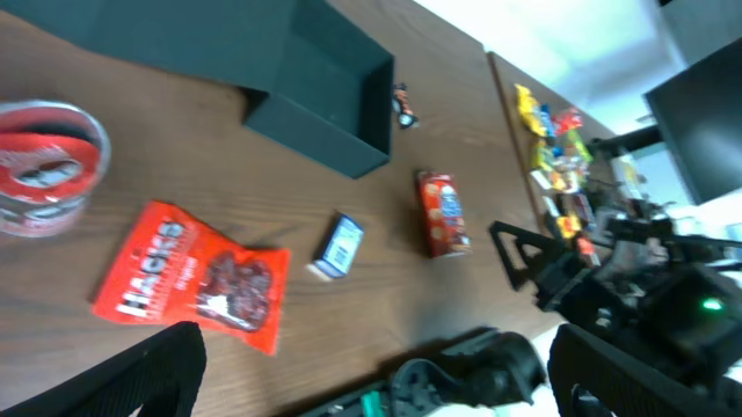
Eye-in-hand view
Which direction, left or right, aligns the end effector with the can @ <55, 144>?
A: left B: right
A

Robot, how far forward along the gripper's axis is the can @ <55, 144> from your fingertips?
A: 3.3in B: 6.7in
B

